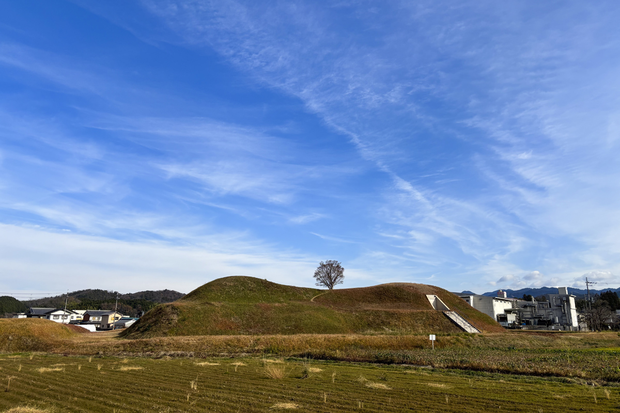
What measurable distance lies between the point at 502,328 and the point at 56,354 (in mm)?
74097

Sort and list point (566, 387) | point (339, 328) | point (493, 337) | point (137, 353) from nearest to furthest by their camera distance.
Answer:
1. point (566, 387)
2. point (137, 353)
3. point (493, 337)
4. point (339, 328)

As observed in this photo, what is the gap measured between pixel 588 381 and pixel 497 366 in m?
5.88

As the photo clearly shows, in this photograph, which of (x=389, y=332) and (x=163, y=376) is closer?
(x=163, y=376)

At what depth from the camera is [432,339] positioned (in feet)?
125

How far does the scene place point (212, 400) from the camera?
15.3 metres

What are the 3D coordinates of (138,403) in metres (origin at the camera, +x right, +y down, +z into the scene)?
(-6.64, 7.62, 14.62)

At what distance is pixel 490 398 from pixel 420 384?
4.29 metres

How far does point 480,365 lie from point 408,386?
35.9 ft

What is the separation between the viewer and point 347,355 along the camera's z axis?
3553 cm

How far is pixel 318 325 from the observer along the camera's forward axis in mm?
63969

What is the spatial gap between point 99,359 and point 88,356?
133 inches

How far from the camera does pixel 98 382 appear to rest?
19078mm

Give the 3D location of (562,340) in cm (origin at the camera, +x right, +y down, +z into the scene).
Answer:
(3634, 1927, 5431)

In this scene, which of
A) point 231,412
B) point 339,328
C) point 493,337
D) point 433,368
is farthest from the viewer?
point 339,328

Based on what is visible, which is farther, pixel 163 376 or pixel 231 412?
pixel 163 376

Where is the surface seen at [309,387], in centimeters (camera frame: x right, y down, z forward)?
(-1, 904, 1881)

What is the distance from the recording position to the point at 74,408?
1368 cm

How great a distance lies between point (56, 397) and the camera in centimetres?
1540

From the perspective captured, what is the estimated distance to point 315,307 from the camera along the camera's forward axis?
7344 centimetres

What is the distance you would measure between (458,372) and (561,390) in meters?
7.05

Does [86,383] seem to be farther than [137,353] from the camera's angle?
No

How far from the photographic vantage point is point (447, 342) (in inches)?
1897
